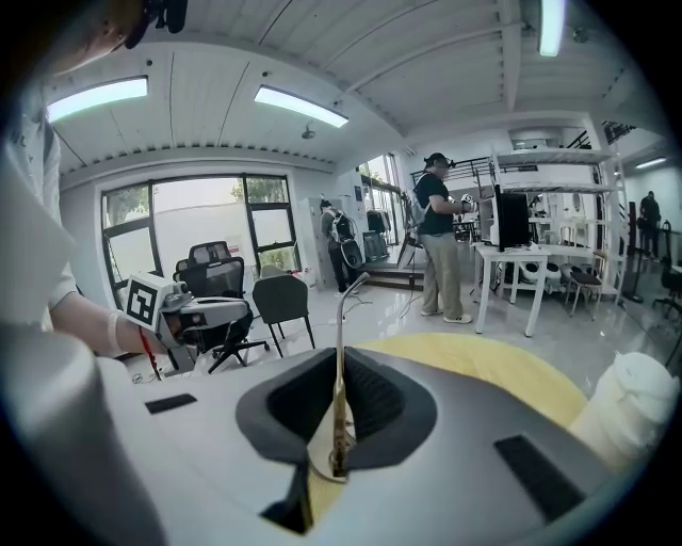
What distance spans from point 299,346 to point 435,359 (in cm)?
151.0

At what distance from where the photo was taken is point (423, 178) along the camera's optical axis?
1216 millimetres

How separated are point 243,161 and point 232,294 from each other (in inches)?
97.77

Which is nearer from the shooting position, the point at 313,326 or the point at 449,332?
the point at 449,332

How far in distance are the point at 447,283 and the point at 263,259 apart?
2.989 metres

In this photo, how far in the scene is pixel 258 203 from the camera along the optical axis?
9.066ft

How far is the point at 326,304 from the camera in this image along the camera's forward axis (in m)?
2.459

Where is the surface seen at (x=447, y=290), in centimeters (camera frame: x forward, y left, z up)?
(136.5, -102.3, -19.6)

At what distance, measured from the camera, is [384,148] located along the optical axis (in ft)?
8.805

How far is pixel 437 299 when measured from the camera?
64.35 inches

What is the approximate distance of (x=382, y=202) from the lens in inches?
198.36

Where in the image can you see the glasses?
(338, 374)

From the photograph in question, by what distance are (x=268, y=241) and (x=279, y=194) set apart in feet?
3.403

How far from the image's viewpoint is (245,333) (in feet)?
4.041

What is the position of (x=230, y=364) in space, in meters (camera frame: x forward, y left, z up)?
(1.299, 1.101, -0.949)

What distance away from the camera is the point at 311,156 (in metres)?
2.978

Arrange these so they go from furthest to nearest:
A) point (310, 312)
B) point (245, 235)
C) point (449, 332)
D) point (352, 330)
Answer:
point (245, 235), point (310, 312), point (352, 330), point (449, 332)

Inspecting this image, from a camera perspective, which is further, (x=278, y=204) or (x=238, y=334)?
(x=278, y=204)
